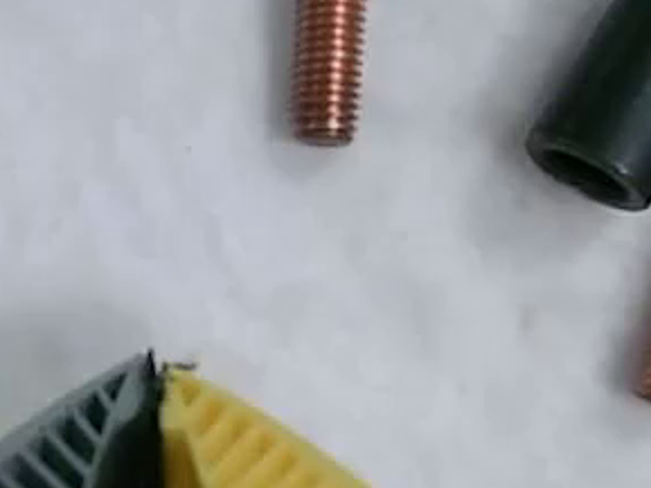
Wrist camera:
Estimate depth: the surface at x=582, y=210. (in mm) Approx. 146 mm
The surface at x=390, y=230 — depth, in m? Approx. 0.144 m
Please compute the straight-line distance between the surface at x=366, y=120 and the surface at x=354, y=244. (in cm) Approx. 1.8 cm
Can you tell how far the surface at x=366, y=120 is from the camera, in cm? Approx. 14.6 cm
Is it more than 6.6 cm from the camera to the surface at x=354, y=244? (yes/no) Yes
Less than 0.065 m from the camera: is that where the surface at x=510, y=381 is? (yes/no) No
